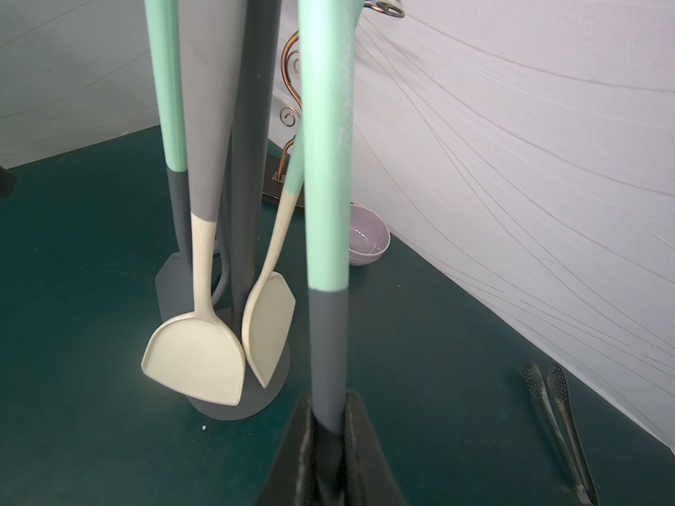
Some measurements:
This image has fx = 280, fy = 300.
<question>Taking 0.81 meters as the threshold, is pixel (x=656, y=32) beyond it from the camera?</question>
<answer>No</answer>
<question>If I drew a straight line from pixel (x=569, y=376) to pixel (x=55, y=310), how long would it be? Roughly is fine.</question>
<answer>0.84 meters</answer>
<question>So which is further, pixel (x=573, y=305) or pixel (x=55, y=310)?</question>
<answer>Pixel (x=573, y=305)</answer>
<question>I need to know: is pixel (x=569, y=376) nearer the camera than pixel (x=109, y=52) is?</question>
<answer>No</answer>
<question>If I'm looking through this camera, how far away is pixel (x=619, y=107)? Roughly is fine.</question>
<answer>0.38 meters</answer>
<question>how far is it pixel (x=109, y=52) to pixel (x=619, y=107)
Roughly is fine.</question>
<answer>0.80 meters</answer>
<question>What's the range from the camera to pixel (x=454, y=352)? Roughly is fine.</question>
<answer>0.51 meters</answer>
